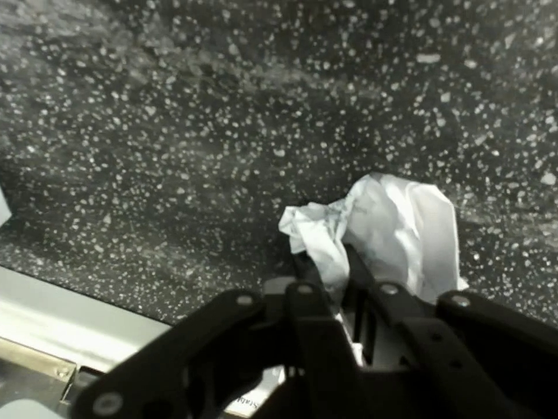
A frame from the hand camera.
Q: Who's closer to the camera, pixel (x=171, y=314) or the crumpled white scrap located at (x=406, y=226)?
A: The closer one is the crumpled white scrap located at (x=406, y=226).
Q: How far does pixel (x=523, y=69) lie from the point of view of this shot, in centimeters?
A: That's 14.0 centimeters.
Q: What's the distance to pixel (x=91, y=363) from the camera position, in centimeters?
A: The camera is 21.5 centimeters from pixel (x=91, y=363).
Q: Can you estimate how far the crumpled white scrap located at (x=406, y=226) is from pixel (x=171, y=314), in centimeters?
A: About 13.4 centimeters.
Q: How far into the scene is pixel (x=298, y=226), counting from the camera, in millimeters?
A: About 162 millimeters from the camera.
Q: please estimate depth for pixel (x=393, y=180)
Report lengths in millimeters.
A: About 160 millimeters from the camera.
